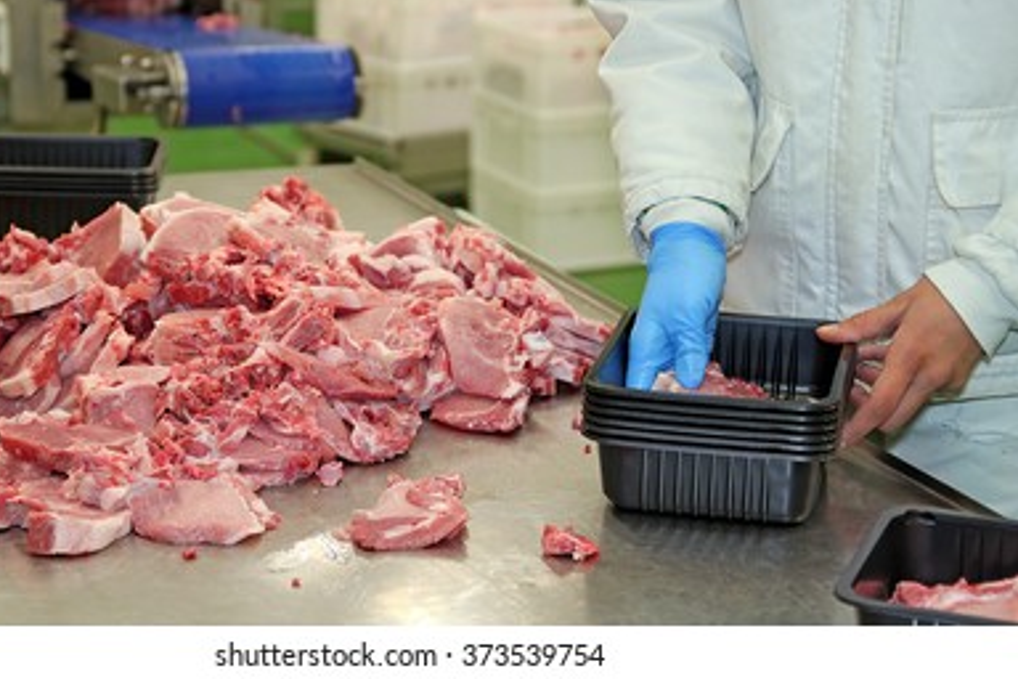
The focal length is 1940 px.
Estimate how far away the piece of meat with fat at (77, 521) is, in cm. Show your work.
Edges: (23, 518), (131, 518)
Actual size ≈ 10.5 cm
Apparent size = 131 − 23 = 108 px
Distance = focal length × actual size ÷ apparent size = 1940 × 10.5 ÷ 108 = 188.6 cm
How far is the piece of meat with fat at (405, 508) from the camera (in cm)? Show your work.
Edges: (344, 526), (467, 516)
Actual size ≈ 12.1 cm
Apparent size = √((467 − 344)² + (526 − 516)²) = 123 px
Distance = focal length × actual size ÷ apparent size = 1940 × 12.1 ÷ 123 = 190.8 cm
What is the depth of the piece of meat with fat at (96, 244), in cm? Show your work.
Edges: (61, 236), (134, 275)
Actual size ≈ 10.3 cm
Apparent size = √((134 − 61)² + (275 − 236)²) = 83 px
Distance = focal length × actual size ÷ apparent size = 1940 × 10.3 ÷ 83 = 240.7 cm
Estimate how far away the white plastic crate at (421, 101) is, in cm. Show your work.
Edges: (361, 94), (471, 94)
Actual size ≈ 32.1 cm
Apparent size = 471 − 361 = 110 px
Distance = focal length × actual size ÷ apparent size = 1940 × 32.1 ÷ 110 = 566.1 cm
